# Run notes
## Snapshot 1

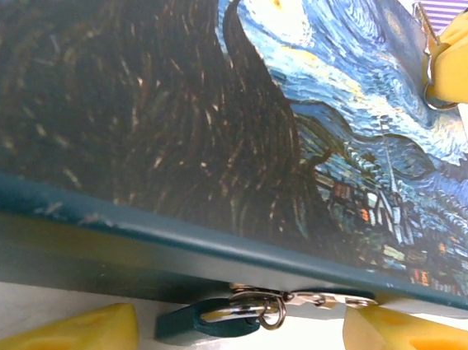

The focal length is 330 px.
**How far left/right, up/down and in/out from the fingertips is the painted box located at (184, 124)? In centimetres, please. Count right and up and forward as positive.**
[-0.8, +6.2, -2.2]

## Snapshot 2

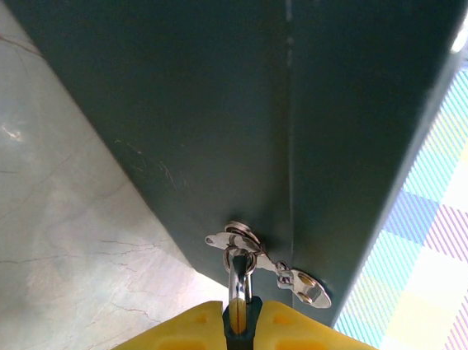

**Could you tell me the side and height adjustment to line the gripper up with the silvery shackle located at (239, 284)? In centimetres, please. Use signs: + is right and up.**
[+0.0, +1.0]

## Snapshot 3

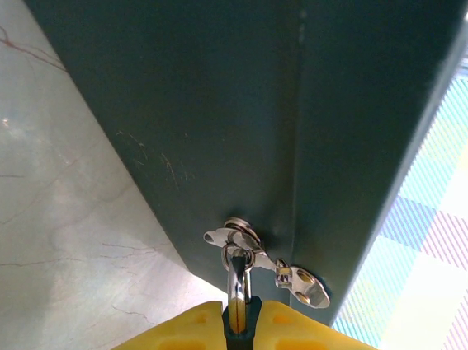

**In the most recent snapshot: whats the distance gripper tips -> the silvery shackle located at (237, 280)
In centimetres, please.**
1.4

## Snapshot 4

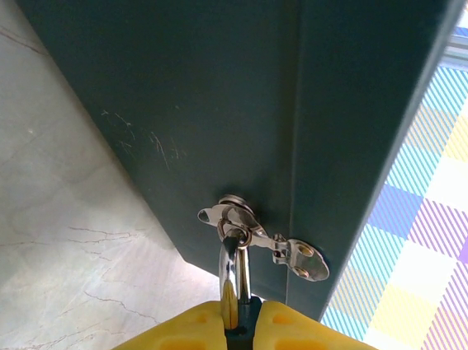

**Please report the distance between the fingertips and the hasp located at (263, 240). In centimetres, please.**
2.4

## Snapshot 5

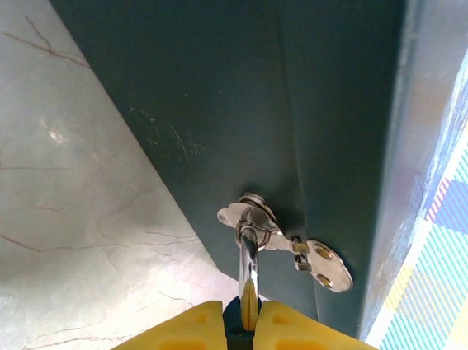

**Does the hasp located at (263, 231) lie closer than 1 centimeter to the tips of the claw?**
no

